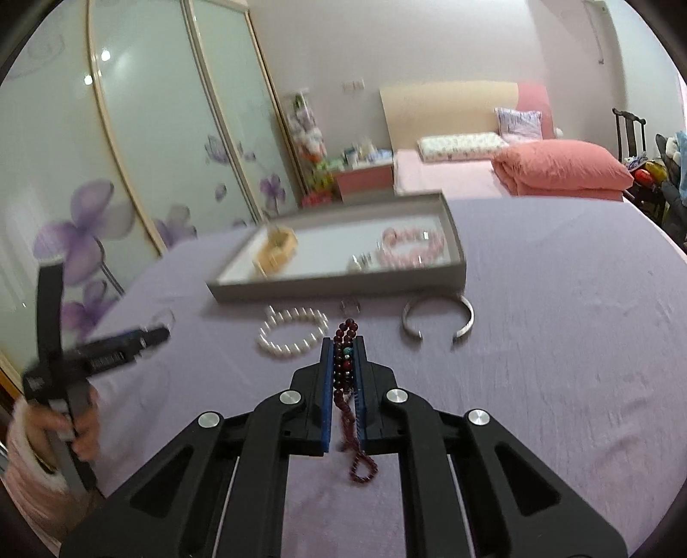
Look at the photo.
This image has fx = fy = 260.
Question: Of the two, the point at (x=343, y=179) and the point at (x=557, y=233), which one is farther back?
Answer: point at (x=343, y=179)

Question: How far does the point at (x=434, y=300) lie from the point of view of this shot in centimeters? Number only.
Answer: 25.5

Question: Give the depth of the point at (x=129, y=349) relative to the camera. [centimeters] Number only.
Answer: 15.6

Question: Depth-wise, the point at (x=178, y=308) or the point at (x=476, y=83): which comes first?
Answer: point at (x=178, y=308)

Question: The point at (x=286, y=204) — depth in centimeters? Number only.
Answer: 206.0

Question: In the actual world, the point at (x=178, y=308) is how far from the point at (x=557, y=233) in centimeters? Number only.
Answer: 58.9

